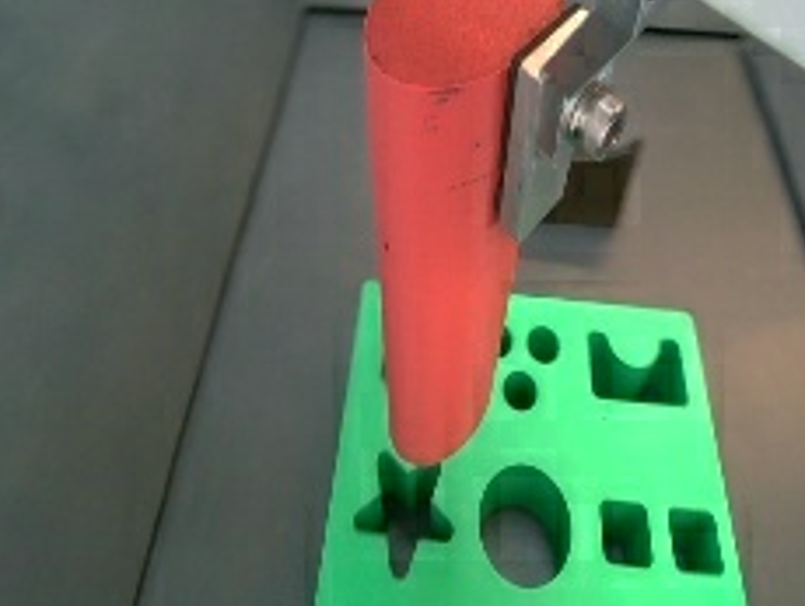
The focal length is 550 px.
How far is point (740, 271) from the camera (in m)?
0.457
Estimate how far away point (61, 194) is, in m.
0.358
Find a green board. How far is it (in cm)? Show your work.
Position in the image: (596, 429)
Edge pixels: (334, 492), (722, 492)
Apparent size = 722 - 334 = 388 px
Actual size ~ 22.6 cm
Distance from the camera = focal length * actual size / apparent size = 550 * 22.6 / 388 = 32.0 cm
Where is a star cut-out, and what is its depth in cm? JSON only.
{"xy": [404, 513], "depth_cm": 35.6}
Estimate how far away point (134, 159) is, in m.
0.406
